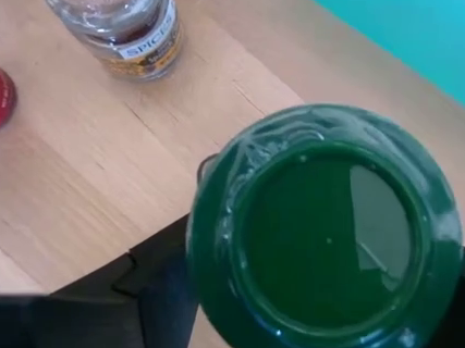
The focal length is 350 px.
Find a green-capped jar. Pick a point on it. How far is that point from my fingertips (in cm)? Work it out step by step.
Where the fingertips would meet: at (295, 224), depth: about 10.9 cm
Green-capped jar: at (326, 232), depth: about 6.3 cm
Ahead = object depth - fingertip depth = 6.3 - 10.9 = -4.6 cm
Right of the fingertips: about 0.1 cm
Down from the fingertips: about -0.6 cm
Total distance = sqrt(ahead^2 + right^2 + down^2) = sqrt((-4.6)^2 + 0.1^2 + (-0.6)^2) = 4.6 cm
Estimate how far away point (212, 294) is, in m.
0.064
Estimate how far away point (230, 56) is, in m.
0.167
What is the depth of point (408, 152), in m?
0.067
